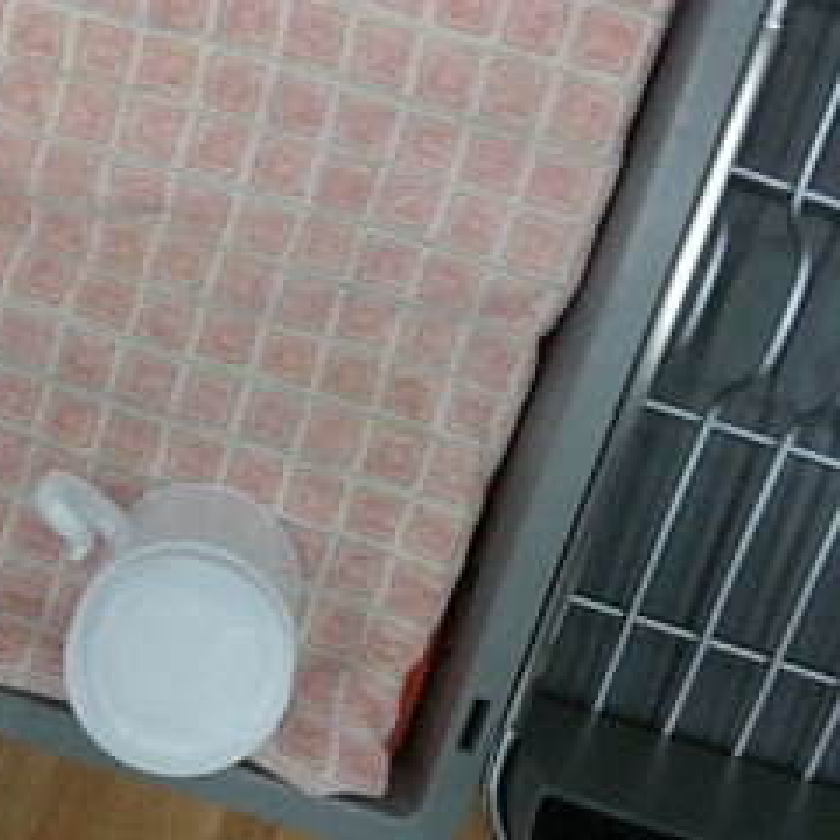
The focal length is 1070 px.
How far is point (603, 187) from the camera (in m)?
0.348
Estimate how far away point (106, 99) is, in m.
0.359
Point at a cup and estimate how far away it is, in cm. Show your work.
Location: (180, 642)
Edges: (76, 621), (292, 631)
Size in the image = √((292 - 76)² + (631 - 621)²) = 216 px
Actual size ≈ 6.1 cm
Depth = focal length × actual size / size in the image = 1070 × 6.1 / 216 = 30.2 cm
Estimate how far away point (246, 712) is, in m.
0.308
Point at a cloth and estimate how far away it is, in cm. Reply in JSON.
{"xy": [257, 246], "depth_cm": 36.6}
